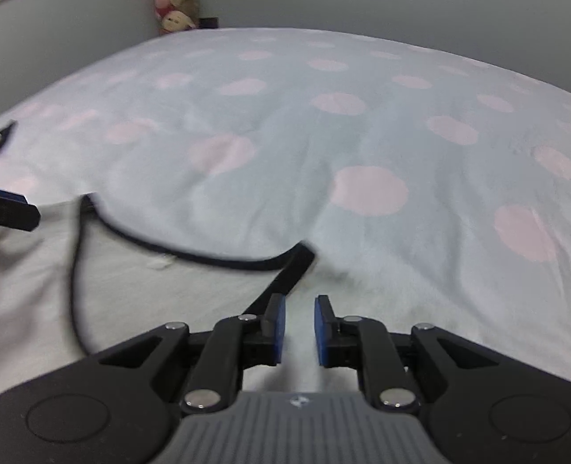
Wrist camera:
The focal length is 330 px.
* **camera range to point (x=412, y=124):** 338 millimeters.
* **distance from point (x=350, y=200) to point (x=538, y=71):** 1429 millimeters.
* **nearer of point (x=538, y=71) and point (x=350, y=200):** Point (x=350, y=200).
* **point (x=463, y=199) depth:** 246 millimeters.
